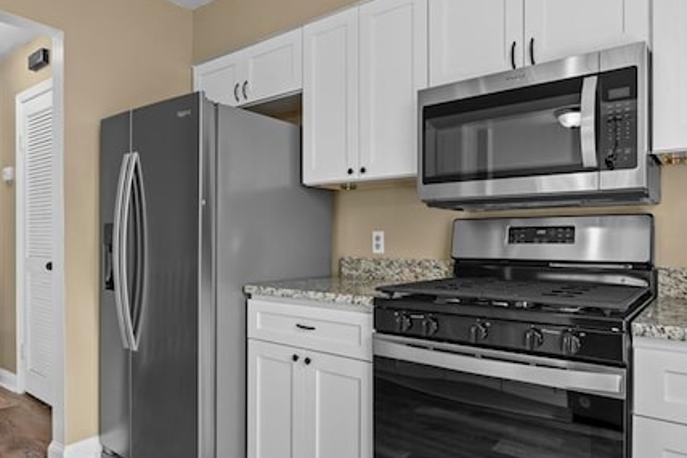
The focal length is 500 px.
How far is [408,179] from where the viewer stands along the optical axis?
2179 millimetres

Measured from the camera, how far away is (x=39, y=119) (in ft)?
12.5

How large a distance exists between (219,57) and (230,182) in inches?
45.3

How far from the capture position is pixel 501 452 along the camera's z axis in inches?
56.7

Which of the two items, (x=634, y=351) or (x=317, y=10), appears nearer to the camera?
(x=634, y=351)

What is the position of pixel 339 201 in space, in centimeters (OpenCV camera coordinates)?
(-1, -15, 274)

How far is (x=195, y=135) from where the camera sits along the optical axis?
2205 millimetres

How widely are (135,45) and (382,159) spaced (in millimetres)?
1840

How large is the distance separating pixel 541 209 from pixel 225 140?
1.39m

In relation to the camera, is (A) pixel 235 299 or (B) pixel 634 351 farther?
(A) pixel 235 299

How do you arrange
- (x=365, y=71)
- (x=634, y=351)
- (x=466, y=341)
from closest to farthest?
(x=634, y=351) → (x=466, y=341) → (x=365, y=71)

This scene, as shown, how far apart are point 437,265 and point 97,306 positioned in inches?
73.9

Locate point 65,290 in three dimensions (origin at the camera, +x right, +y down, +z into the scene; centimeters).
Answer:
(-144, 32, 275)

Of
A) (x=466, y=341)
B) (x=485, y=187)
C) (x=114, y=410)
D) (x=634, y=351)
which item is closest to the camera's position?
(x=634, y=351)

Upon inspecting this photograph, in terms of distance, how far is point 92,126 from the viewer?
287 cm

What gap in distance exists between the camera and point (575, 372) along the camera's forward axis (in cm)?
129

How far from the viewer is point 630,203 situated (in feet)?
5.68

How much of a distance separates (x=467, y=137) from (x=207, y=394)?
5.02ft

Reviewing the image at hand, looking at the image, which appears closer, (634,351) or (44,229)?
(634,351)

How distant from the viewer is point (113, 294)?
8.83 ft

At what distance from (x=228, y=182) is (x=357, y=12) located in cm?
96

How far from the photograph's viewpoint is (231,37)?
10.3 ft

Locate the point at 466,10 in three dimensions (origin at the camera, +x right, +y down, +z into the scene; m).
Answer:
(0.48, -0.85, 1.92)
